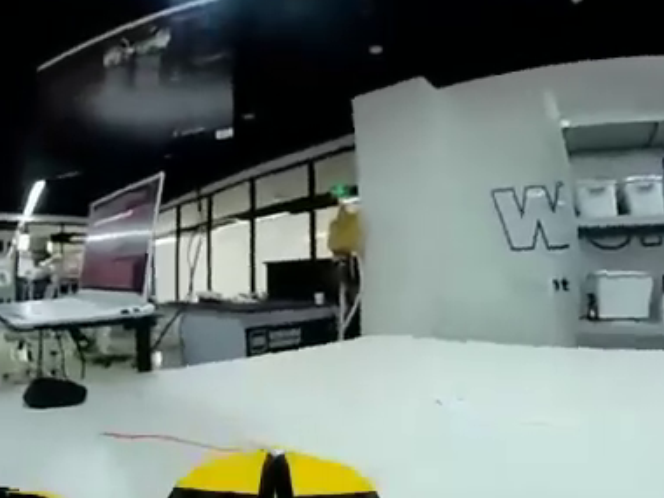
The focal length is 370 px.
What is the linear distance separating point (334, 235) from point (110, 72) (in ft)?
7.41

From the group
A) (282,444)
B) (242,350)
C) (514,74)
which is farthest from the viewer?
(514,74)

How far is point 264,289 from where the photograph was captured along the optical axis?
4.58 metres

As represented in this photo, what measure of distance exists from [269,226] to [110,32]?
156.50 inches

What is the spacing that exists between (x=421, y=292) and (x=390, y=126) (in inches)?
54.95

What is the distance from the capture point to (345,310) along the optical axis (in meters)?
2.86

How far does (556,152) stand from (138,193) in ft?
8.94

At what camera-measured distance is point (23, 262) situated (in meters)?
3.95

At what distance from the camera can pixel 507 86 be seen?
2.52m

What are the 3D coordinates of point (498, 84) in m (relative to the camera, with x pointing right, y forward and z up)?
(1.394, 2.563, 1.329)

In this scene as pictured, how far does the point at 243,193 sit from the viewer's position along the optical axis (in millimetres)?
4879

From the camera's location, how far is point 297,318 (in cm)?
257.7

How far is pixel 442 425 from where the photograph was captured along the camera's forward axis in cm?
40.6

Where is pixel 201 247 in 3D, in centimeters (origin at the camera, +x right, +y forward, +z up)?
(-191.6, 522.5, 4.2)

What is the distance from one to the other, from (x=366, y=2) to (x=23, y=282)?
5322 millimetres

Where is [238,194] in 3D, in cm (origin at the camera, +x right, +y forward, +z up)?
(-126.9, 494.4, 76.1)

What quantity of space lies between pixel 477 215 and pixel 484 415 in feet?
7.98

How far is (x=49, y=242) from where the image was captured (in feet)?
13.90

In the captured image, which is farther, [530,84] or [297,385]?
[530,84]

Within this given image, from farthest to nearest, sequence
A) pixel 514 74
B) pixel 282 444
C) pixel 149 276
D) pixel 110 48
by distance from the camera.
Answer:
pixel 514 74 > pixel 110 48 > pixel 149 276 > pixel 282 444

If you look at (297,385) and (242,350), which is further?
(242,350)

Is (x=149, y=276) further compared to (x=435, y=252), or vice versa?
(x=435, y=252)

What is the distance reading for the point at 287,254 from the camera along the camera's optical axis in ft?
14.40
